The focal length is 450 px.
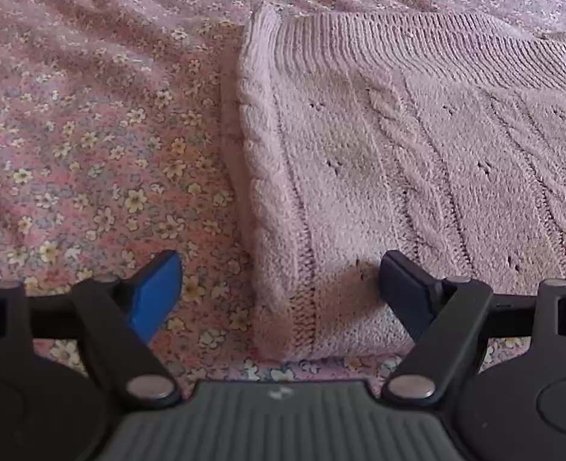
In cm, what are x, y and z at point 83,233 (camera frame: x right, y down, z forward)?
(-9.3, 0.4, 19.5)

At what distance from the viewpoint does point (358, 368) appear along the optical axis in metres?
0.167

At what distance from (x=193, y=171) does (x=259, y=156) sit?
0.037m

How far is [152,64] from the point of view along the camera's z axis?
10.66 inches

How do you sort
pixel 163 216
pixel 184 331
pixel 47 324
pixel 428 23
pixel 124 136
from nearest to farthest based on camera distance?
pixel 47 324
pixel 184 331
pixel 163 216
pixel 124 136
pixel 428 23

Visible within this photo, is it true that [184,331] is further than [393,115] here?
No

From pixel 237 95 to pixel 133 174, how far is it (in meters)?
0.068

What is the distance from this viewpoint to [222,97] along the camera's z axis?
0.796 ft

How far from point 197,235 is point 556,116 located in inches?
8.88

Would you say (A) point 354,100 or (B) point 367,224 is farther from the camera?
(A) point 354,100

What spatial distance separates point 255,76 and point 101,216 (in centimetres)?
11.3

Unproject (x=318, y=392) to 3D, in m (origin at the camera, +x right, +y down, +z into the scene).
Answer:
(0.005, 0.025, 0.066)

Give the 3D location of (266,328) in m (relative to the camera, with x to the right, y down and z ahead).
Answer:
(-0.006, 0.036, 0.162)

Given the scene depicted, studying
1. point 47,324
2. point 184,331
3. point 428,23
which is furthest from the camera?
point 428,23

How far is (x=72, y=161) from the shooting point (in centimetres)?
21.9

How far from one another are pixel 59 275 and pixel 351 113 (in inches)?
6.70

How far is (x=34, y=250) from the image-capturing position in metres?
0.185

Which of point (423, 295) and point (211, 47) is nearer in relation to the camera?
point (423, 295)

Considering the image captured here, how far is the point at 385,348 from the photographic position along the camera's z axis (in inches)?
6.51

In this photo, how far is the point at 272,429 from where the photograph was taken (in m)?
0.059

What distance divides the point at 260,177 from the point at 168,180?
0.051 meters

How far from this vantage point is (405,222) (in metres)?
0.193

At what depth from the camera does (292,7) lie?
32.4 centimetres
